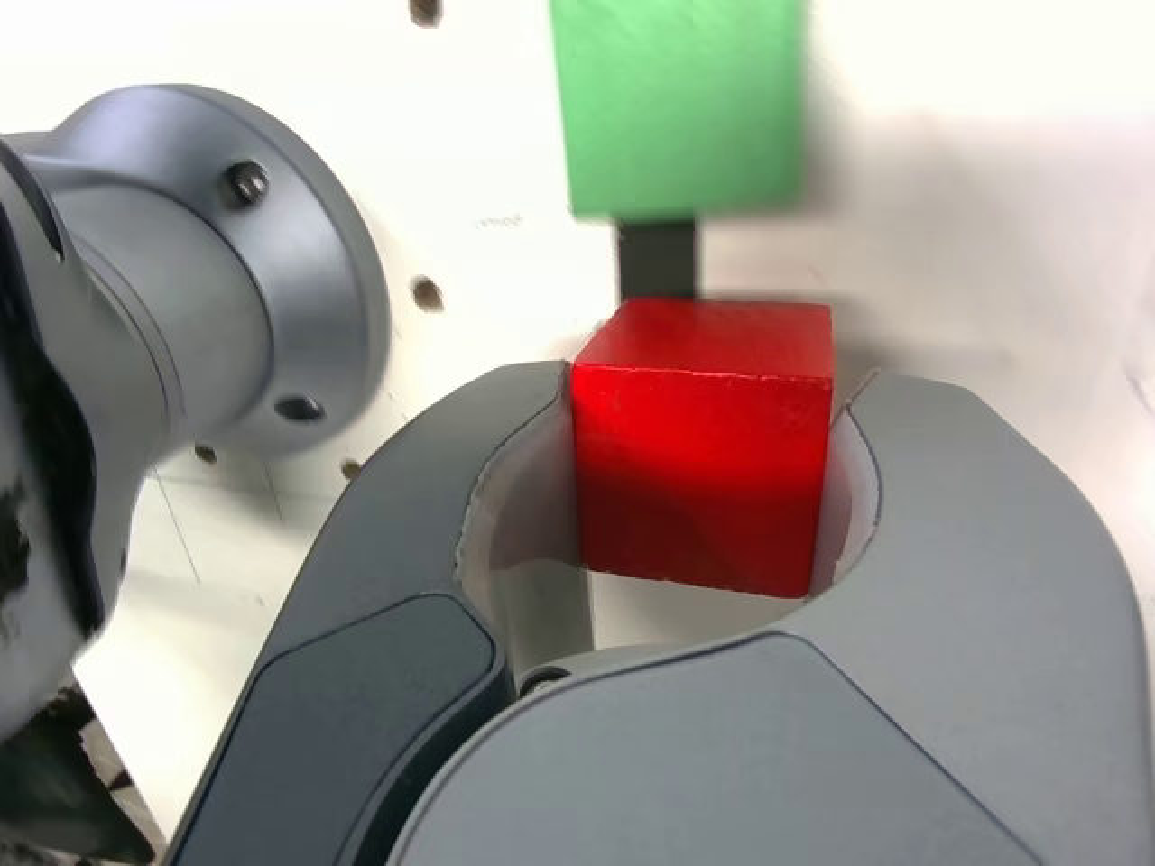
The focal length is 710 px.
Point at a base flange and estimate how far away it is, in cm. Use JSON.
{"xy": [217, 298], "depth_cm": 16.3}
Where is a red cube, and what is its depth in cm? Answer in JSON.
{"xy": [704, 444], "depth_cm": 10.9}
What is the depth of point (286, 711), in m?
0.066
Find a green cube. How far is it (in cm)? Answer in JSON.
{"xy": [677, 105], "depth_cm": 11.3}
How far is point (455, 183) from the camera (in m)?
0.172
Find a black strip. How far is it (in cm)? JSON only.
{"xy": [659, 262], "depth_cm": 16.7}
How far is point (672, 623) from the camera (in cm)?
22.0
